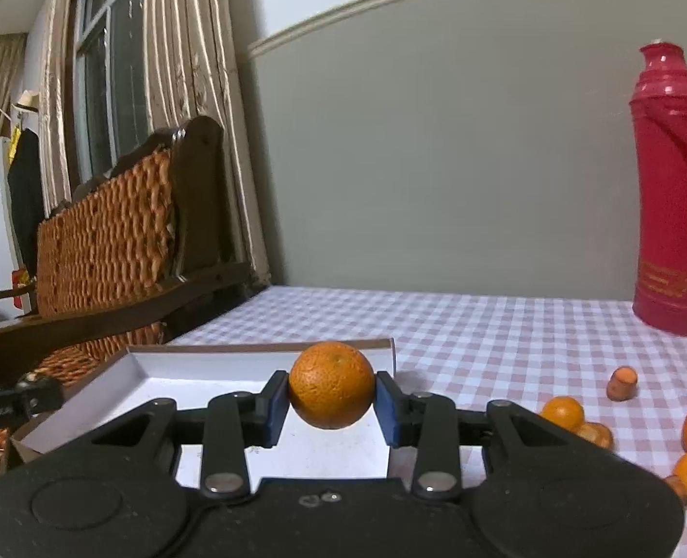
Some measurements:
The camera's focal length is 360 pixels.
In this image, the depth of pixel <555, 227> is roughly 49 cm.
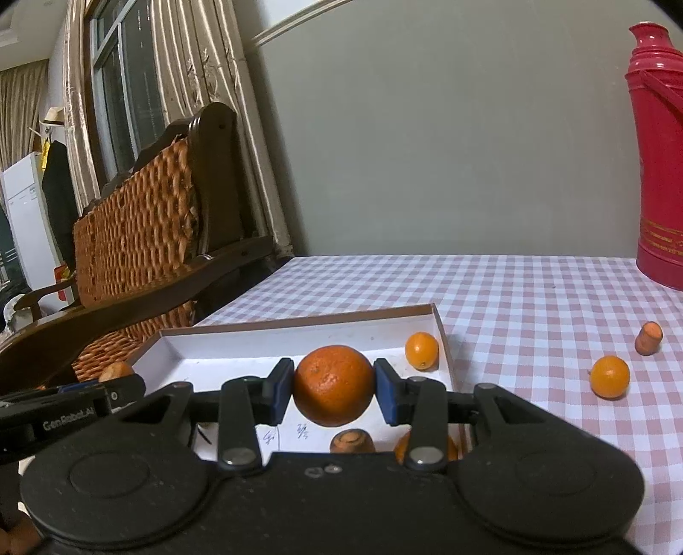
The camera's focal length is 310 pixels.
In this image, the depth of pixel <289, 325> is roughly 32 cm.
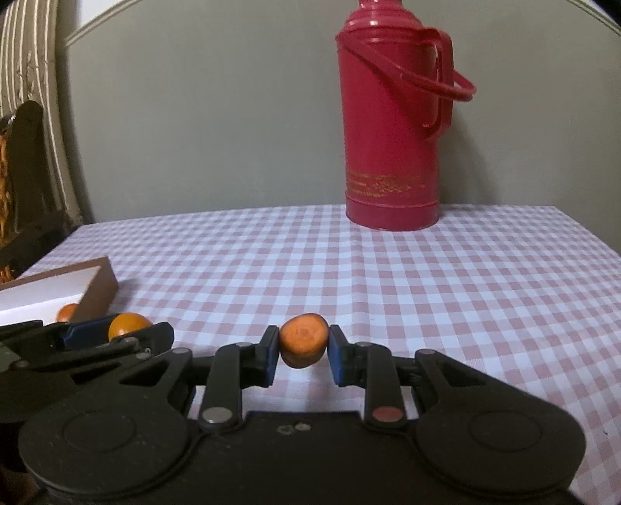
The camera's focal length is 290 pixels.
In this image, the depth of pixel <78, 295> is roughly 30 cm.
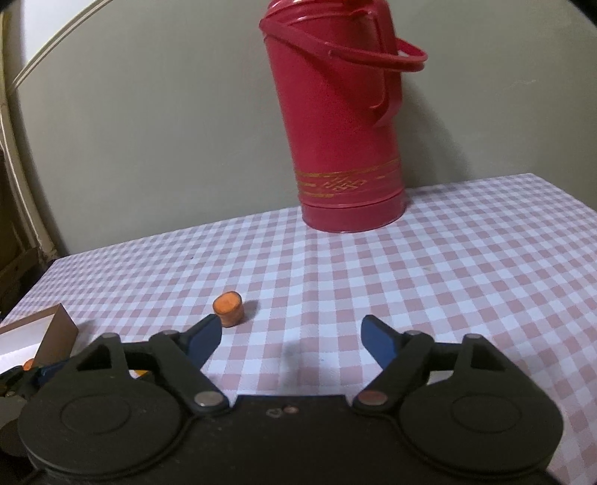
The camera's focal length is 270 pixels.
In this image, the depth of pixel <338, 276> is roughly 27 cm.
